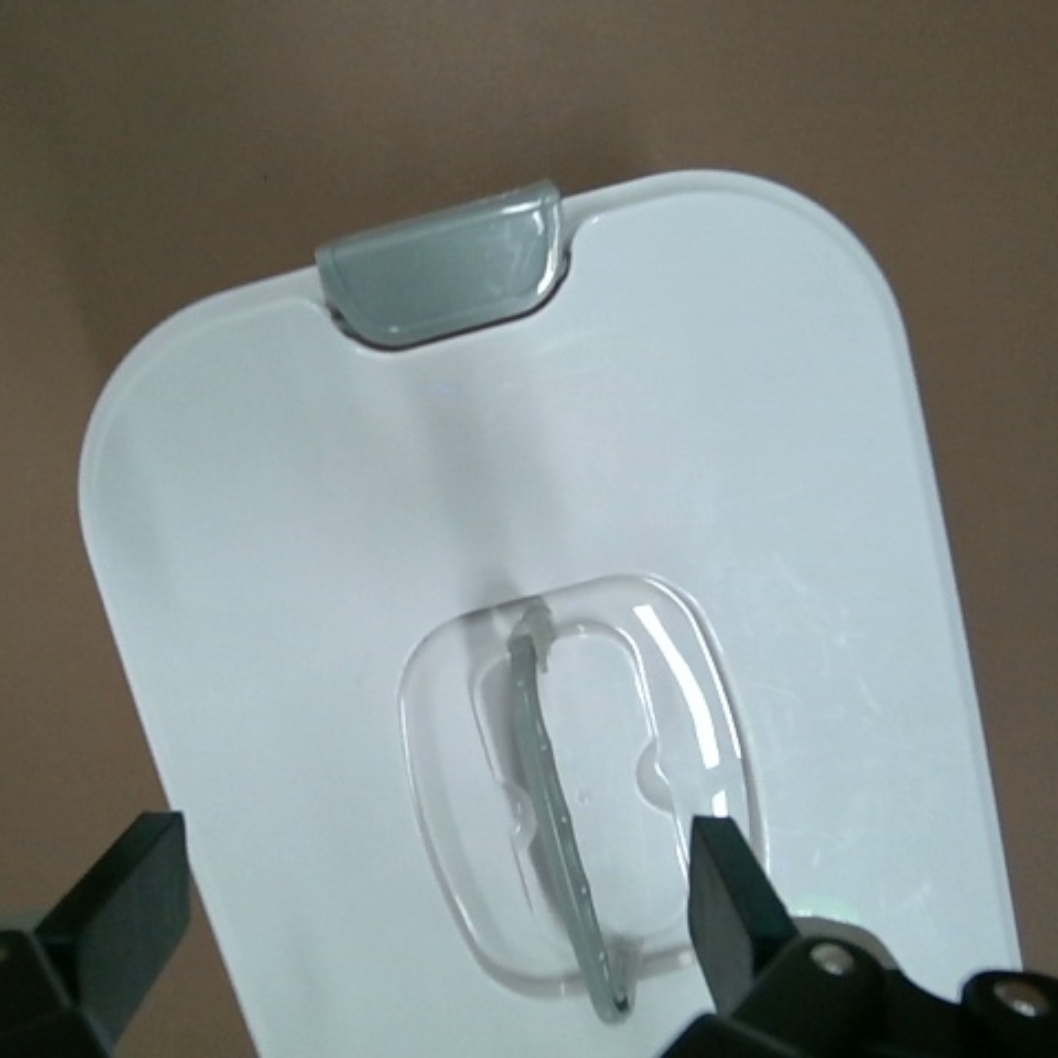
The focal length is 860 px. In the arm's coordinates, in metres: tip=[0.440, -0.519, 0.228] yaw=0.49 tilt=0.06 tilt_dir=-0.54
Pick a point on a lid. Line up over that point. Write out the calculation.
Lid: pixel (508, 596)
Where the gripper would land: (447, 719)
Error right in the picture ≈ 0.018 m
Error up in the picture ≈ 0.036 m
Picture right, in the arm's axes = (cos(yaw), sin(yaw)) = (cos(0.49), sin(0.49)) = (0.882, 0.471)
Picture up, in the arm's axes = (-sin(yaw), cos(yaw)) = (-0.471, 0.882)
Move = error right × picture right + error up × picture up = 0.018 × (0.882, 0.471) + 0.036 × (-0.471, 0.882) = (-0.001, 0.040) m
Target = tip + move = (0.440, -0.519) + (-0.001, 0.040) = (0.439, -0.479) m
Distance to move = √((-0.001)² + 0.040²) = 0.040 m
Already lined up (within 0.02 m)? 0.040 ≥ 0.02, so no
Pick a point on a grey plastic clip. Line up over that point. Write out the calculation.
Grey plastic clip: pixel (444, 274)
Where the gripper would land: (447, 719)
Error right in the picture ≈ 0.002 m
Error up in the picture ≈ 0.121 m
Picture right, in the arm's axes = (cos(yaw), sin(yaw)) = (cos(0.49), sin(0.49)) = (0.882, 0.471)
Picture up, in the arm's axes = (-sin(yaw), cos(yaw)) = (-0.471, 0.882)
Move = error right × picture right + error up × picture up = 0.002 × (0.882, 0.471) + 0.121 × (-0.471, 0.882) = (-0.055, 0.108) m
Target = tip + move = (0.440, -0.519) + (-0.055, 0.108) = (0.385, -0.411) m
Distance to move = √((-0.055)² + 0.108²) = 0.121 m
Already lined up (within 0.02 m)? 0.121 ≥ 0.02, so no
